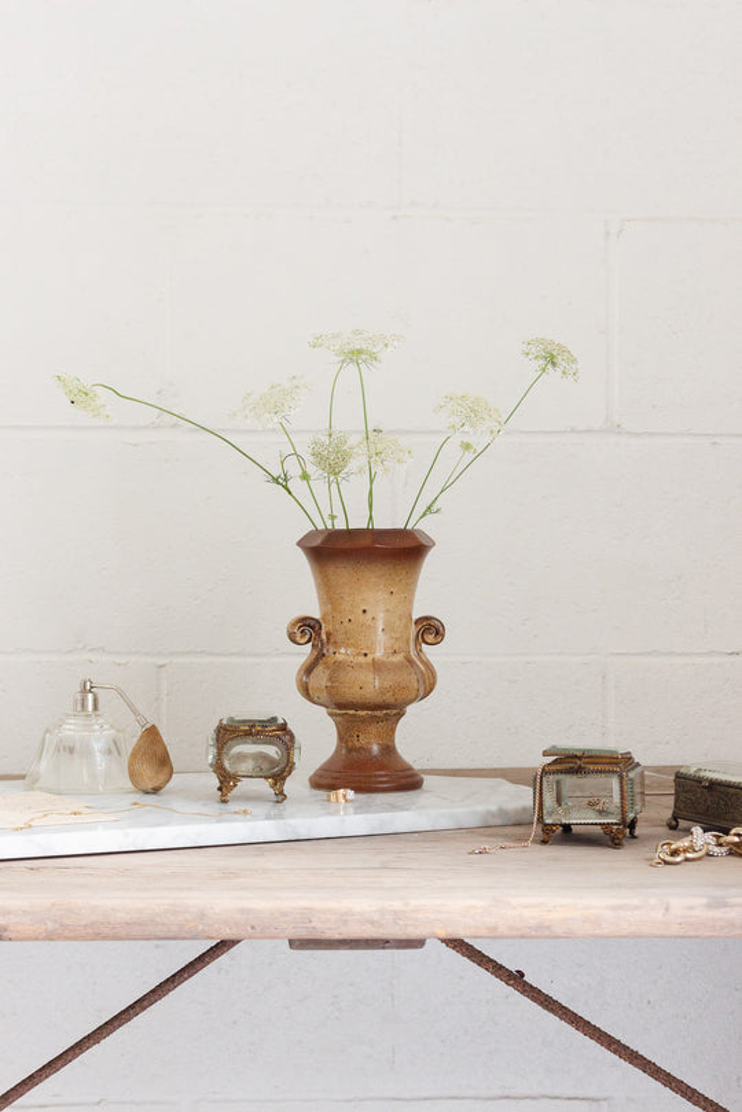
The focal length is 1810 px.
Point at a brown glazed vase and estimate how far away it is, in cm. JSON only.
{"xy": [364, 650], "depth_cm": 145.1}
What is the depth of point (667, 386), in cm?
177.2
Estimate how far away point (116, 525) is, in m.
1.744
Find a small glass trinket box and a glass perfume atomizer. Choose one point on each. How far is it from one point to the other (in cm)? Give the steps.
Small glass trinket box: at (588, 792), depth ≈ 133.4 cm
Glass perfume atomizer: at (98, 751), depth ≈ 146.1 cm
Difference in the image plane ≈ 38.2 cm
Depth difference = 146.1 - 133.4 = 12.7 cm
Distance = √(difference in the image plane² + depth difference²) = √(38.2² + 12.7²) = 40.3 cm
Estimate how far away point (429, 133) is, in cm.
176.5
